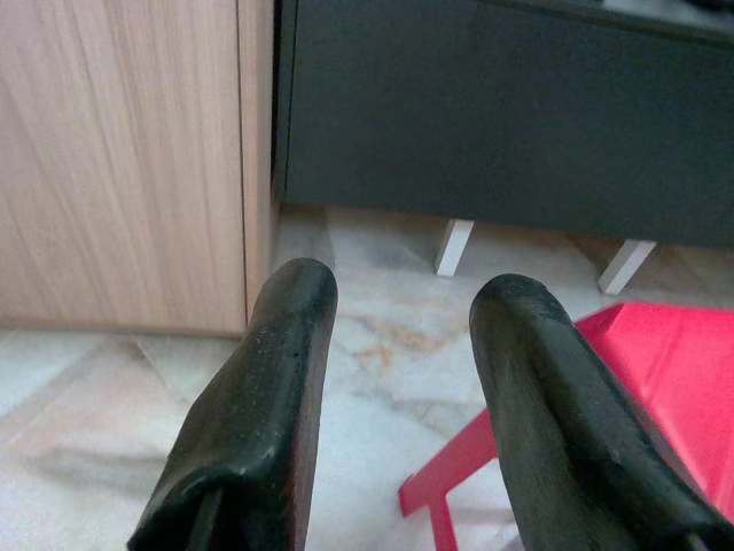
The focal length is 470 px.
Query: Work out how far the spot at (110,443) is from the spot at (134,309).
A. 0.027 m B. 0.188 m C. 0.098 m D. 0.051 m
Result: B.
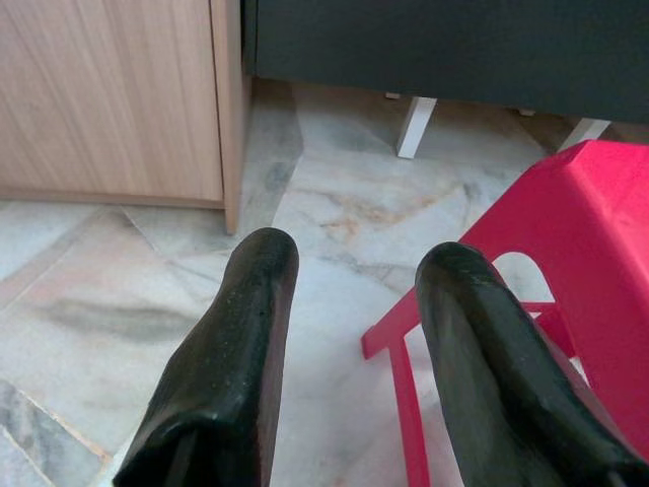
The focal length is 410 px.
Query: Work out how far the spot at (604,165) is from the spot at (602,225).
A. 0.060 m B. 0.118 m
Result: A.
